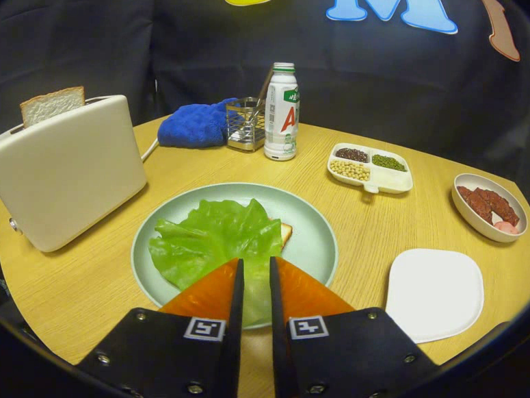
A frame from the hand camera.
What's the actual width across the white bottle? Approximately 61 mm.
Could you figure out which of the pale green plate and the white bottle is farther away? The white bottle.
